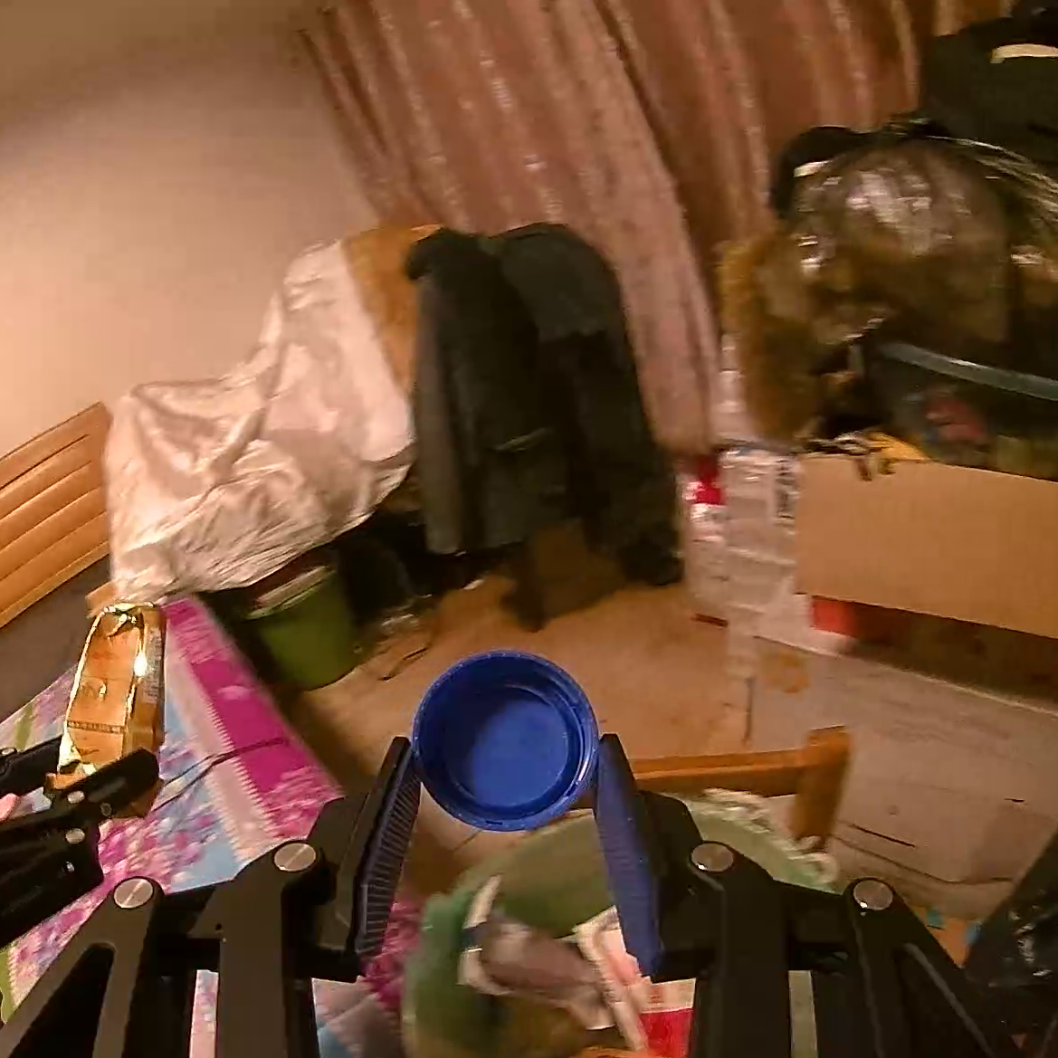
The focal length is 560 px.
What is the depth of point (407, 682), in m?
1.459
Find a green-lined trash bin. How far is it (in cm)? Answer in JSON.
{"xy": [560, 862], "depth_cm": 34.0}
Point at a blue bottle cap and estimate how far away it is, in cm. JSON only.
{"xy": [503, 740], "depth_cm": 11.9}
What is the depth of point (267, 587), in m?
1.356
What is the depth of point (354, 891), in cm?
7.2
